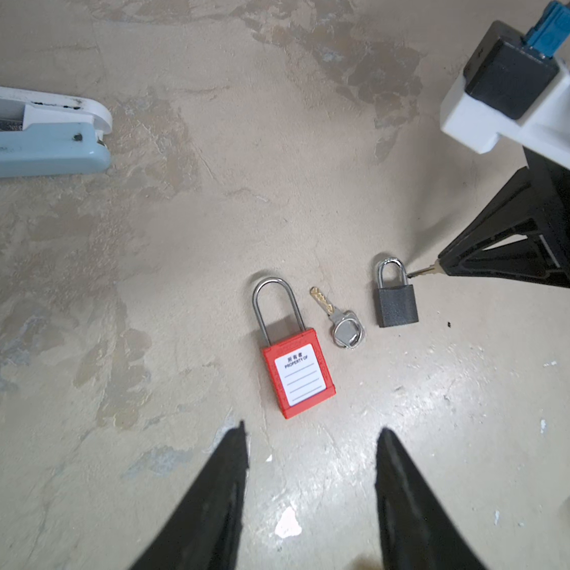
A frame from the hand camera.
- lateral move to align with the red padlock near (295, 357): 1 centimeter left.
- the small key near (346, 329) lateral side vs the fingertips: Right.
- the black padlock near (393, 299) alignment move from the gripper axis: You'd move 7 centimeters right and 6 centimeters down.
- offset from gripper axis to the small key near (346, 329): The gripper should go 3 centimeters right and 8 centimeters down.
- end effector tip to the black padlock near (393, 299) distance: 18 centimeters.
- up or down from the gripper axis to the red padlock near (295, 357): Move down.
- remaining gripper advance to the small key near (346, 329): 15 centimeters.
